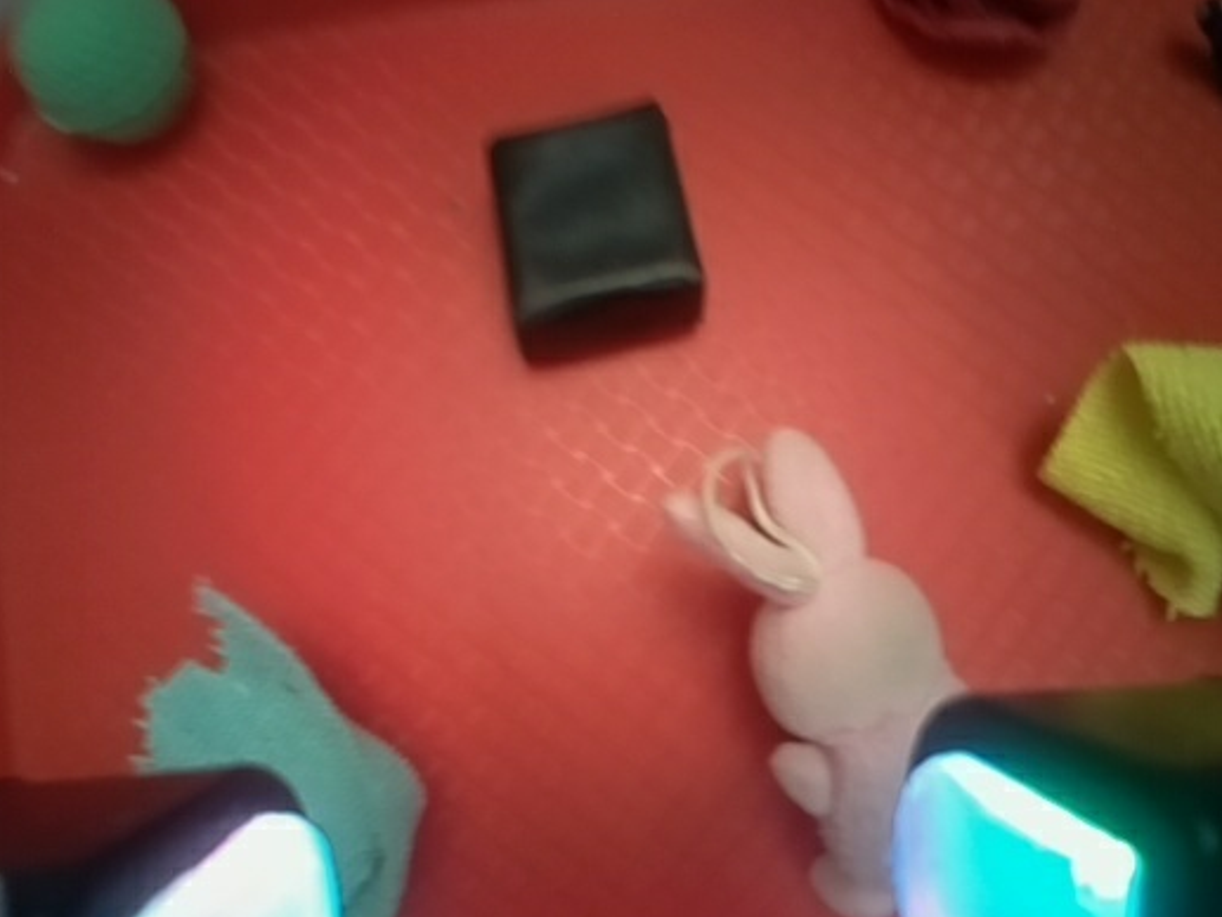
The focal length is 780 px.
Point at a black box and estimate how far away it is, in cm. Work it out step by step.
Position in the image: (596, 225)
Opposite edges: (568, 123), (616, 332)
Size in pixels = √((616 − 568)² + (332 − 123)²) = 214 px
True size ≈ 4.6 cm
Distance from the camera = focal length × true size ÷ size in pixels = 780 × 4.6 ÷ 214 = 16.8 cm
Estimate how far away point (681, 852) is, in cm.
17.3
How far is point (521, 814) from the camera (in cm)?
17.5
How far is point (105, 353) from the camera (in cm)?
18.8
